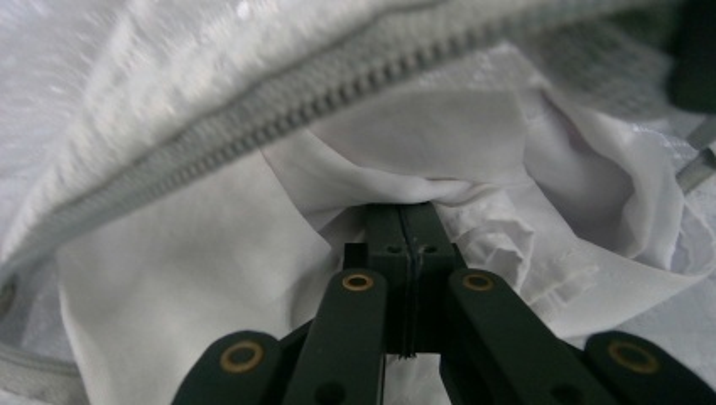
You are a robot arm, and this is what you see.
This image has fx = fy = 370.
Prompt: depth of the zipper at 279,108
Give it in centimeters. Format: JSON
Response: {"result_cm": 8.2}

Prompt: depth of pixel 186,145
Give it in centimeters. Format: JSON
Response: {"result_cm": 9.0}

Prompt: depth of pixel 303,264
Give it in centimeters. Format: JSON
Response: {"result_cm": 10.6}

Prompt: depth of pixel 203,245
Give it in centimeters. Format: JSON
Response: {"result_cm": 10.9}

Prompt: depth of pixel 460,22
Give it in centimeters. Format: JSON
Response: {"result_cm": 7.1}

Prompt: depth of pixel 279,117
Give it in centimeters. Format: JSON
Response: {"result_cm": 8.3}

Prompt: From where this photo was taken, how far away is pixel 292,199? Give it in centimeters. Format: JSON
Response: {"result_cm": 11.2}

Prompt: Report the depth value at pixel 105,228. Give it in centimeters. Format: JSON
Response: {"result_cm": 10.7}

